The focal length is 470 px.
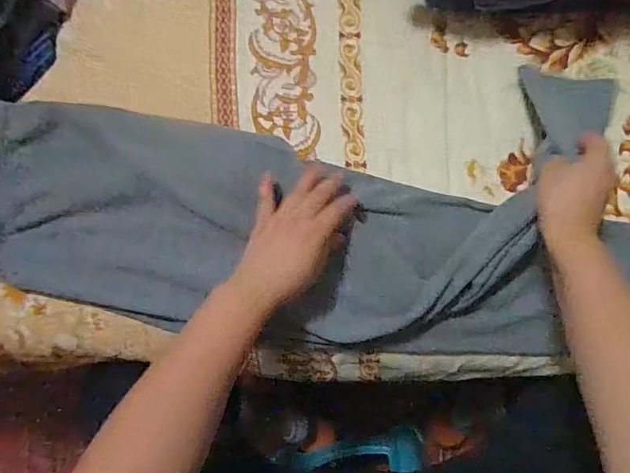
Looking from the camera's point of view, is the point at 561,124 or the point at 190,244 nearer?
the point at 561,124

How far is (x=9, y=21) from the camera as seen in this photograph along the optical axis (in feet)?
1.879

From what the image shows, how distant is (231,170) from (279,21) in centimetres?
18.9

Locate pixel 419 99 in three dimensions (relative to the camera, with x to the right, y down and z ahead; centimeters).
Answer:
(12.3, -15.5, 55.6)

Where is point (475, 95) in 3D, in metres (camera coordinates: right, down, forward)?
(0.187, -0.160, 0.552)

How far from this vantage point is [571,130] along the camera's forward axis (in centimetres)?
43.9

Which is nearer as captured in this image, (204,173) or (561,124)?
(561,124)

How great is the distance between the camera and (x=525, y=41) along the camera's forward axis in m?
0.560

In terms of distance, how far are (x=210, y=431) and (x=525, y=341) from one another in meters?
0.344

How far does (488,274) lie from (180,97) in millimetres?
388

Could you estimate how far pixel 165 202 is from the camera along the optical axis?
52.4 centimetres

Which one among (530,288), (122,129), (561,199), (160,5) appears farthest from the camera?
(160,5)

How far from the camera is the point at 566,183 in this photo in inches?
16.44

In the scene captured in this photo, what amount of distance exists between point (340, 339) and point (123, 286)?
235 mm

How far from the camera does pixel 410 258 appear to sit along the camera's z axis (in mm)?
497

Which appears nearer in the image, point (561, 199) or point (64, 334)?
point (561, 199)

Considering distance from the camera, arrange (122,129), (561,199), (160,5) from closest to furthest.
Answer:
(561,199)
(122,129)
(160,5)

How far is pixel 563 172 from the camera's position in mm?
423

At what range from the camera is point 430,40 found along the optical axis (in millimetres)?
572

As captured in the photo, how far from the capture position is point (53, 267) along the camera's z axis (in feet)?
1.759

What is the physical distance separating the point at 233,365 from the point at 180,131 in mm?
260

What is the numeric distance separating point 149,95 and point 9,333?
29.8cm

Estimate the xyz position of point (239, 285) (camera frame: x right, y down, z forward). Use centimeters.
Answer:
(-6.3, 4.4, 41.7)
